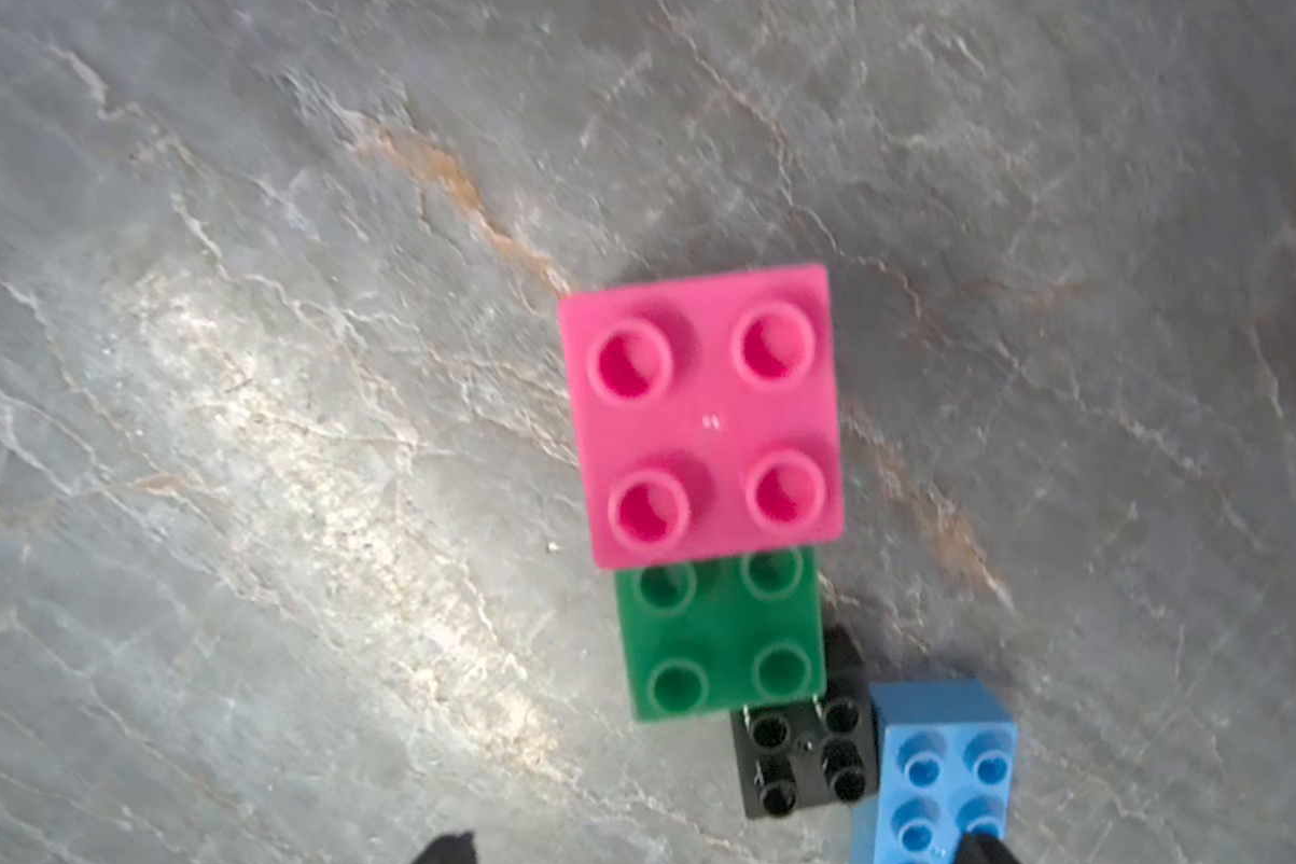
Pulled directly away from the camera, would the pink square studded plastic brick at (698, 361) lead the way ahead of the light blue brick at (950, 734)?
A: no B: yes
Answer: A
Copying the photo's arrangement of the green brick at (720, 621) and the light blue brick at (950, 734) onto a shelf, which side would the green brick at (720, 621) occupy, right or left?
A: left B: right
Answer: A
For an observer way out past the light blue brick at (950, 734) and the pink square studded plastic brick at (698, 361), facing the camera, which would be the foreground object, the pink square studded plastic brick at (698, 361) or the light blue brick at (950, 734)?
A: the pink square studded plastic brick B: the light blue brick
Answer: B
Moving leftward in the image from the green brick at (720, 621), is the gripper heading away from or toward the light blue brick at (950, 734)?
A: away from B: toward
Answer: A
